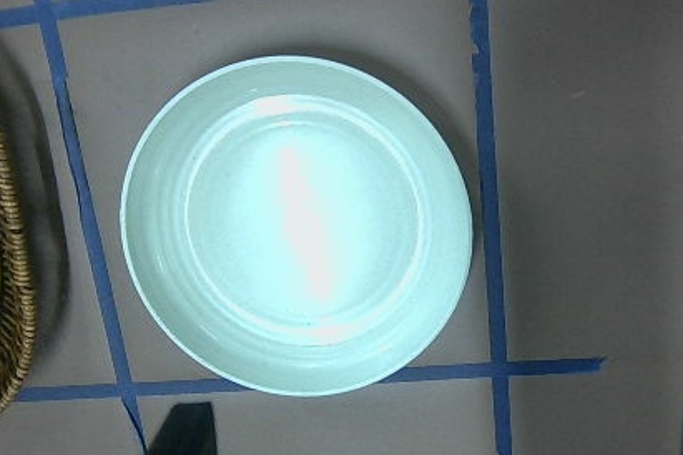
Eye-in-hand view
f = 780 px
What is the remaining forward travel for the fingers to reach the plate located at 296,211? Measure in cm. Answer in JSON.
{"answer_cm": 28.8}
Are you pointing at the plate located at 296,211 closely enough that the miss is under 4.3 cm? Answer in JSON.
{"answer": false}
